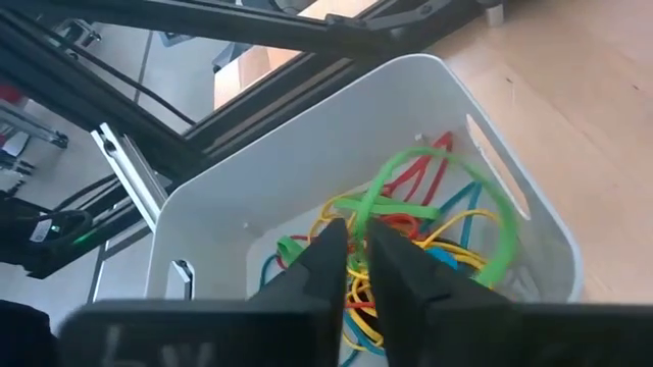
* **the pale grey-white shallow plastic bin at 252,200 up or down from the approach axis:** down
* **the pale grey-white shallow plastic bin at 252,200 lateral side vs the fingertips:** left
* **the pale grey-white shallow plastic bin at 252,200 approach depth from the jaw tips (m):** 0.12
